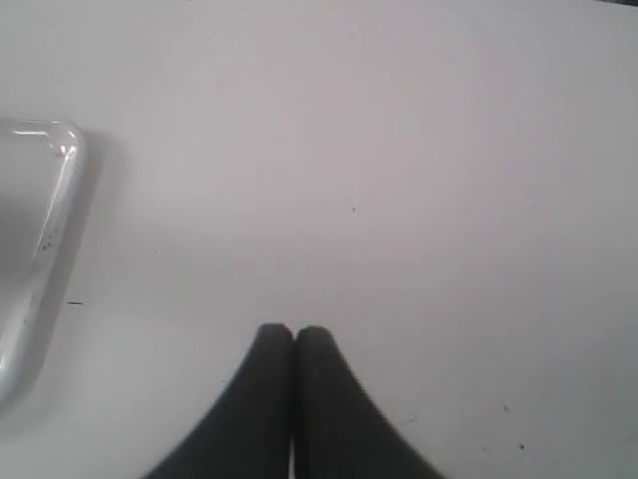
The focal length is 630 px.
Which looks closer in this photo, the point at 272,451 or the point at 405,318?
the point at 272,451

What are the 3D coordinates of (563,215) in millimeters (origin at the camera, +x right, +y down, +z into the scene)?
(151, -15, 397)

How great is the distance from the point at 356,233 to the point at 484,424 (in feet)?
0.416

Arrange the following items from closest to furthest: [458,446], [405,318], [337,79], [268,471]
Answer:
[268,471], [458,446], [405,318], [337,79]

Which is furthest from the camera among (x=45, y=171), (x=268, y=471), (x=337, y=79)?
(x=337, y=79)

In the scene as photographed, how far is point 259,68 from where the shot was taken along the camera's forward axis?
44.8 cm

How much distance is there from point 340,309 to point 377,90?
0.556ft

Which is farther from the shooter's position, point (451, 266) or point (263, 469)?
point (451, 266)

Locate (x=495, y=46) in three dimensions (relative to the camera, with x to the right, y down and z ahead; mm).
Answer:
(131, -143, 467)

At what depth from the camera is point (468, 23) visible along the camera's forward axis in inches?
18.83

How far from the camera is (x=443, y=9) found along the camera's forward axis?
485 mm

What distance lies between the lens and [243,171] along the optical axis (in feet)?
1.323

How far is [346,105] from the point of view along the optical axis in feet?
1.422

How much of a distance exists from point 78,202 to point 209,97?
0.378 ft

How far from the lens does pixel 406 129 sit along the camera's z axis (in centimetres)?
42.6

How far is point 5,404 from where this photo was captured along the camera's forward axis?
0.326 metres

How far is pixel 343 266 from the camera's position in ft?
1.224

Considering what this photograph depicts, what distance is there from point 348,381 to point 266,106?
35.5cm

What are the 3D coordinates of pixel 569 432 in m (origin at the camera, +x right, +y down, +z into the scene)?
(0.127, 0.098, 0.334)

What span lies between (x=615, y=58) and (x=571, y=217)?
150 millimetres

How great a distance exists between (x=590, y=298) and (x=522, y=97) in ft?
0.497

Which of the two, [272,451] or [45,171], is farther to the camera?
[45,171]

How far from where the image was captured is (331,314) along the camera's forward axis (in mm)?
358
